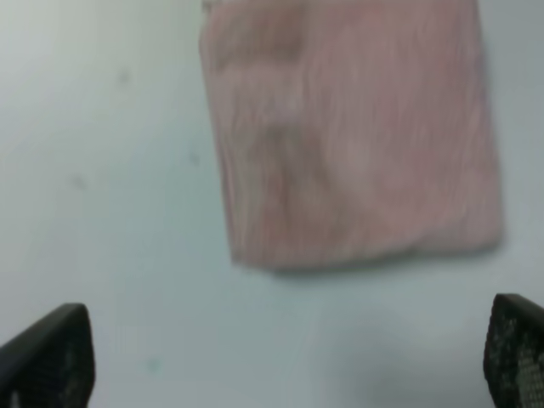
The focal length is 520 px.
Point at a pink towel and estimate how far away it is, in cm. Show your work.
Pixel: (348, 127)
Edge pixels: (215, 141), (489, 108)
Apparent size = sqrt((489 - 215)^2 + (141 - 108)^2) = 276 px
Physical size: about 16.0 cm
Distance from the camera = focal length * physical size / apparent size = 520 * 16.0 / 276 = 30.1 cm
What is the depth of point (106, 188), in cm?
34.1
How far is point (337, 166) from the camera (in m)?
0.286
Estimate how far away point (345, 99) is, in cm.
28.3
